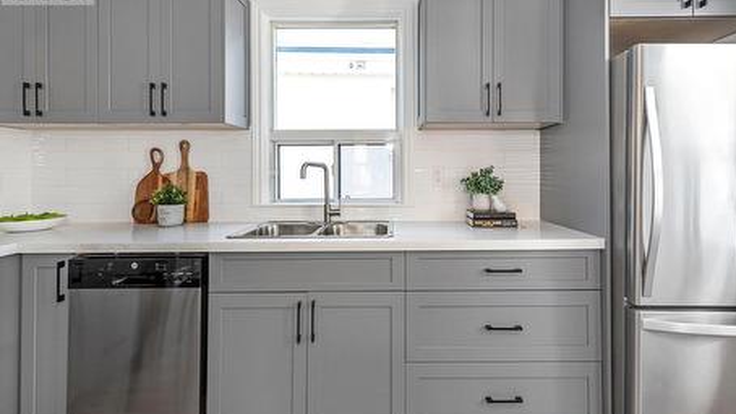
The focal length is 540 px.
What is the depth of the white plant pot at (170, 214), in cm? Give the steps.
Opposite edges: (156, 215), (185, 215)
Real size ≈ 15.7 cm
Size in pixels = 185 − 156 = 29 px
Distance from the camera = focal length × real size ÷ size in pixels = 540 × 15.7 ÷ 29 = 292.3 cm
